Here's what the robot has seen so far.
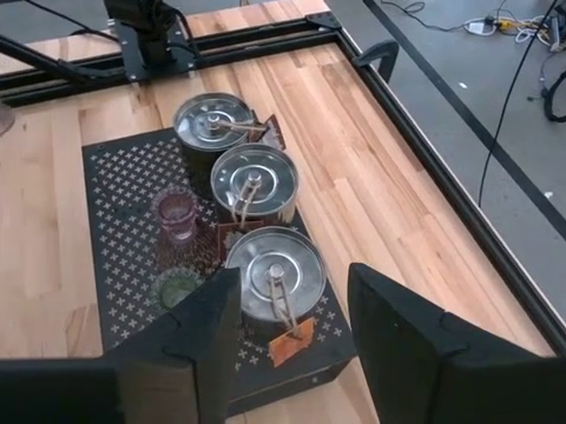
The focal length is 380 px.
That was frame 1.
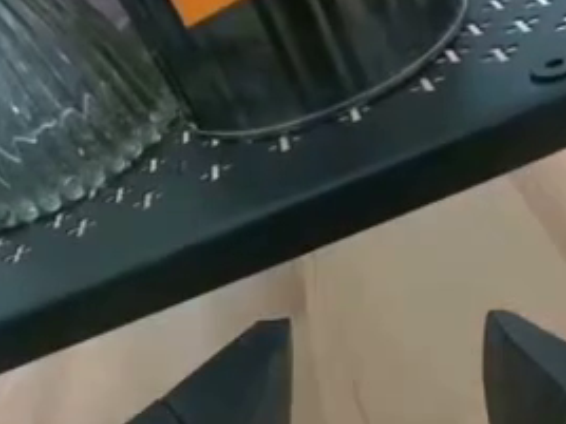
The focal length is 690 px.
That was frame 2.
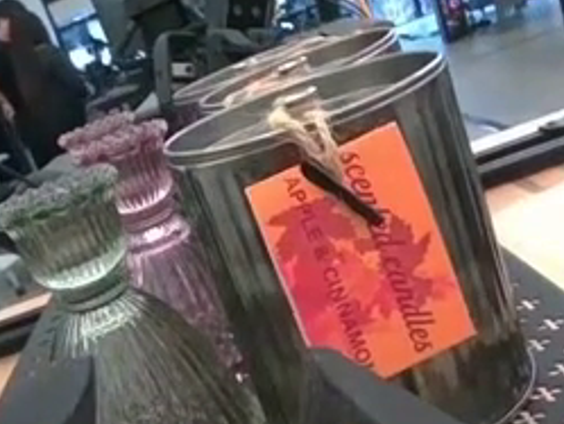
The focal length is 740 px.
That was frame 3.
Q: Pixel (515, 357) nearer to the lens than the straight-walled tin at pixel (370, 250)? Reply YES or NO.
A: NO.
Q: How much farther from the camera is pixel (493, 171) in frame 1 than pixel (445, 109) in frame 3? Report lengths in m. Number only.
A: 1.59
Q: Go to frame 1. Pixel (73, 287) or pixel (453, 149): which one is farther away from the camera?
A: pixel (453, 149)
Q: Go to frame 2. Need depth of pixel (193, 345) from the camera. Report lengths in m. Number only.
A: 0.32
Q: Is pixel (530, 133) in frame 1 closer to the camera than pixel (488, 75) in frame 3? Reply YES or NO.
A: YES.
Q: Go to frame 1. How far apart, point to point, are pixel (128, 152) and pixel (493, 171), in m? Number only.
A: 1.74
